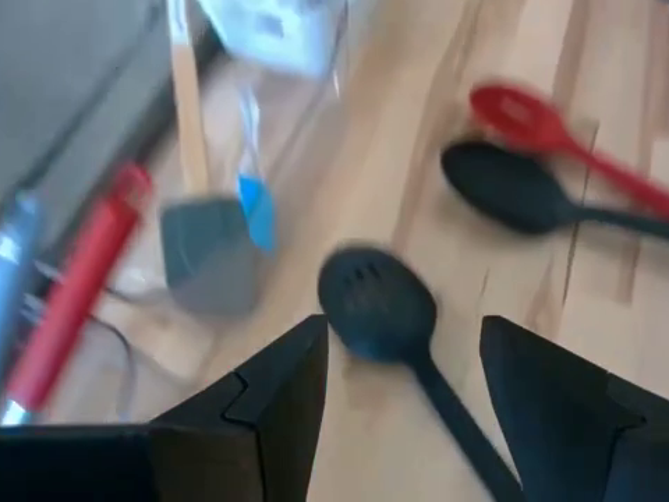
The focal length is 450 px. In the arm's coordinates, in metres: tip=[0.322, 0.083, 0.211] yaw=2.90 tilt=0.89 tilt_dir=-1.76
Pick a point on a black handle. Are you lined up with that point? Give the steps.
Black handle: pixel (489, 466)
Going straight down, the gripper lands at: (404, 450)
Error right in the image ≈ 0.051 m
Error up in the image ≈ -0.010 m
Image right, in the arm's axes = (cos(yaw), sin(yaw)) = (cos(2.90), sin(2.90)) = (-0.971, 0.239)
Image up, in the arm's axes = (-sin(yaw), cos(yaw)) = (-0.239, -0.971)
Move = error right * image right + error up * image up = 0.051 * (-0.971, 0.239) + (-0.010) * (-0.239, -0.971) = (-0.047, 0.022) m
Goal = tip + move = (0.322, 0.083) + (-0.047, 0.022) = (0.275, 0.105) m
Length of the move = sqrt((-0.047)^2 + 0.022^2) = 0.052 m
Lined up (within 0.02 m)? 0.052 >= 0.02, so no
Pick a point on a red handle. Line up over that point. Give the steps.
Red handle: pixel (114, 216)
Going straight down, the gripper lands at: (404, 450)
Error right in the image ≈ -0.124 m
Error up in the image ≈ 0.078 m
Image right, in the arm's axes = (cos(yaw), sin(yaw)) = (cos(2.90), sin(2.90)) = (-0.971, 0.239)
Image up, in the arm's axes = (-sin(yaw), cos(yaw)) = (-0.239, -0.971)
Move = error right * image right + error up * image up = -0.124 * (-0.971, 0.239) + 0.078 * (-0.239, -0.971) = (0.102, -0.105) m
Goal = tip + move = (0.322, 0.083) + (0.102, -0.105) = (0.424, -0.022) m
Length of the move = sqrt(0.102^2 + (-0.105)^2) = 0.146 m
Lined up to begin with (within 0.02 m)? 0.146 >= 0.02, so no
